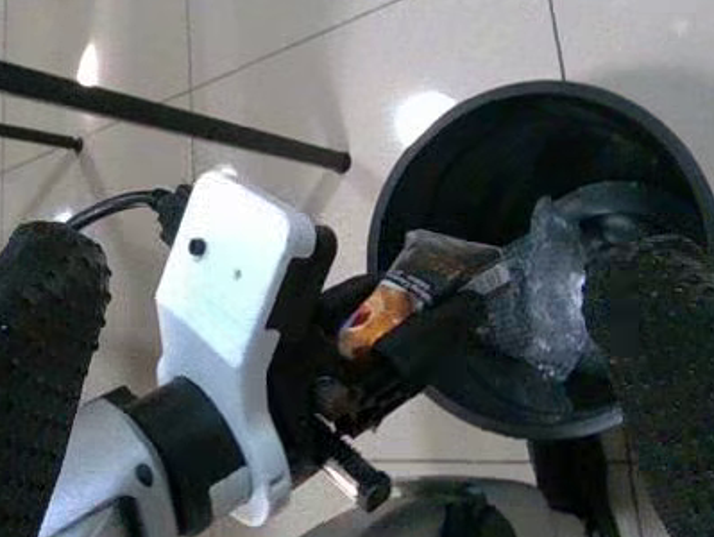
Prompt: distance camera point (219,262)
Answer in cm.
Response: 23.1

Prompt: For this image, is point (575,425) less than 30cm away from the camera?
Response: No

Prompt: Which one is farther, camera-wise: point (523,247) or point (222,6)?
Response: point (222,6)

Prompt: Which one's nearer, point (498,428) or point (274,468)?
Response: point (274,468)

